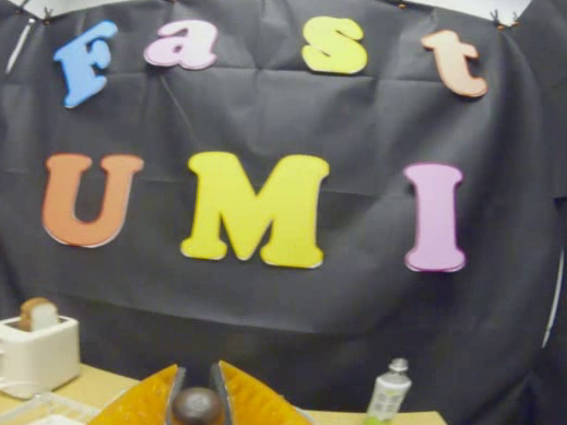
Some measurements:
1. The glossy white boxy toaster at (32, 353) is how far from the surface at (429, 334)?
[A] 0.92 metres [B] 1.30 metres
A
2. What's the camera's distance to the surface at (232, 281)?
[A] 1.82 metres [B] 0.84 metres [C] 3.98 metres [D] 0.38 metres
B
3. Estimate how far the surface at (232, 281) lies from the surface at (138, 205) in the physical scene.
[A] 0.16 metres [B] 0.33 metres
B
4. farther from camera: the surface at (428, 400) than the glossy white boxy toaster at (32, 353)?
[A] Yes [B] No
A
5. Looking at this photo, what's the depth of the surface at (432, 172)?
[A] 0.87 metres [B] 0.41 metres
A
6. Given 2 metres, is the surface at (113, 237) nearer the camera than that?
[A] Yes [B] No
A
